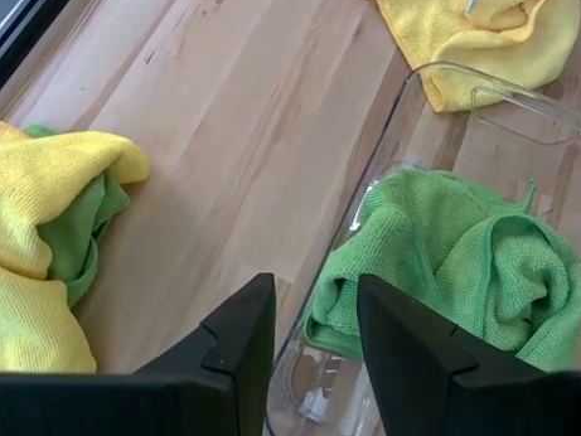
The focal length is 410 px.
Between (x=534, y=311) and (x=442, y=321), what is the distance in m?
0.211

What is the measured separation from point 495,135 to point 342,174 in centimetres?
14.8

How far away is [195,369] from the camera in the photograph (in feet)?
0.192

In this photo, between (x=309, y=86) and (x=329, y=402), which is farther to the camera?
(x=309, y=86)

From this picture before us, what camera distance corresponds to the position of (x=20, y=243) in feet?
0.768

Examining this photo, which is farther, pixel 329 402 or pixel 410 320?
pixel 329 402

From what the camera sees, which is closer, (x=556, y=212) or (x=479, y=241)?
(x=479, y=241)

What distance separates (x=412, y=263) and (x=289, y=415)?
146mm

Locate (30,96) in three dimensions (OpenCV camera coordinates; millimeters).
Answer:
(-238, -112, 369)

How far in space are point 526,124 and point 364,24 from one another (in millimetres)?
181

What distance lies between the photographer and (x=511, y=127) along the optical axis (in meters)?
0.377

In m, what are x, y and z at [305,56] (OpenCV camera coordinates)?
(0.015, -0.156, 0.394)

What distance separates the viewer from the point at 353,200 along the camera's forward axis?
34.9cm

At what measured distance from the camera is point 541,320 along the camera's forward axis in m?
0.243

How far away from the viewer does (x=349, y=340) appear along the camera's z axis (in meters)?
0.260

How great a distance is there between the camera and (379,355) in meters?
0.088

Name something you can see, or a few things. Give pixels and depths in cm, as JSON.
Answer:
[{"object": "green towel", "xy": [458, 266], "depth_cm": 25.5}]

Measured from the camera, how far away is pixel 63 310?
262 mm
